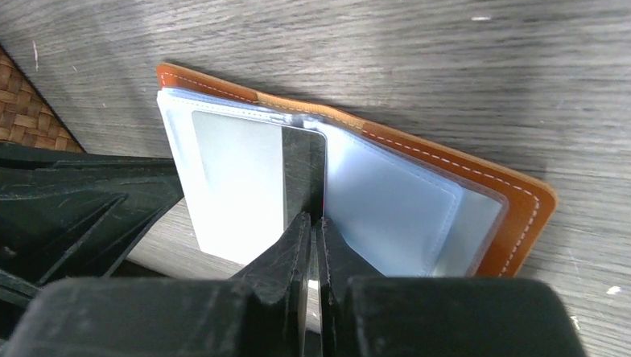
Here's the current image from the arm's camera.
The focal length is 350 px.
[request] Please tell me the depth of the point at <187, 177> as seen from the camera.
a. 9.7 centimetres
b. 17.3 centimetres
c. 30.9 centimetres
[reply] b.
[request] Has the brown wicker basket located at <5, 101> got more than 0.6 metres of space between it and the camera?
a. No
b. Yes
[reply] a.
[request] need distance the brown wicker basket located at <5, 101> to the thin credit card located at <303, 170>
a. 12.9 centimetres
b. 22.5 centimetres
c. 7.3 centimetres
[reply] b.
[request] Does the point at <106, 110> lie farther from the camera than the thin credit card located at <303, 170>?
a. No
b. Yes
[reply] b.
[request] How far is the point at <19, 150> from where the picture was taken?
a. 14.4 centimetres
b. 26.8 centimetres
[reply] a.
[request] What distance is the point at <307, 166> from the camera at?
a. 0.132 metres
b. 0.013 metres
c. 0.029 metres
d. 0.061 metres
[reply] a.
